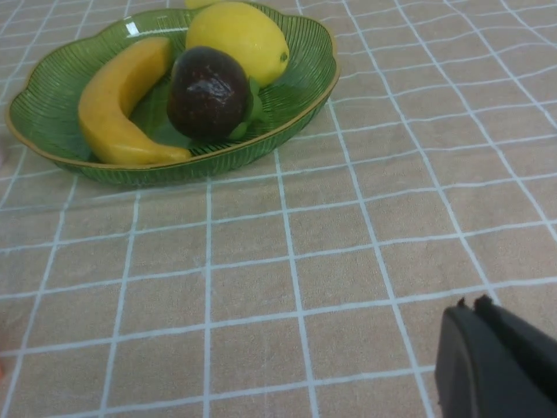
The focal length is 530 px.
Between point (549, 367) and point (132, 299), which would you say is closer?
point (549, 367)

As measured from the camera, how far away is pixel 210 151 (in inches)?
15.06

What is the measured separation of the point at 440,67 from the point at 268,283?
0.264 meters

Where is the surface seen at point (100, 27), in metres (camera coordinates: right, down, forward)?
(-0.200, -0.203, 0.593)

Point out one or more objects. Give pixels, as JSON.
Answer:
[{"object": "plate", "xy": [60, 157]}]

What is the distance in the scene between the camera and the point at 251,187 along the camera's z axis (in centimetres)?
35.5

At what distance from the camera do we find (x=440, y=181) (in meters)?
0.338

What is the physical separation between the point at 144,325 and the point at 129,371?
0.088 feet

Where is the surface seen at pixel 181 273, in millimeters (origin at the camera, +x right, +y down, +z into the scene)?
(-56, 37, 302)

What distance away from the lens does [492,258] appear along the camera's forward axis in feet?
0.941

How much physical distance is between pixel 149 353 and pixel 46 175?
191 mm

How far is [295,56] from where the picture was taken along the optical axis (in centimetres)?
44.3

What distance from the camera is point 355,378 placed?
0.242 meters

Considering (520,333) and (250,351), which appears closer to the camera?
(520,333)

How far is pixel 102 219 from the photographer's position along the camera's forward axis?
0.345 metres

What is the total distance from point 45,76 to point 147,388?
1.000 ft

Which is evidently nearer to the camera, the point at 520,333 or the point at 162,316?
the point at 520,333

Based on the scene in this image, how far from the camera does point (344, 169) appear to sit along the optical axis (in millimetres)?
358
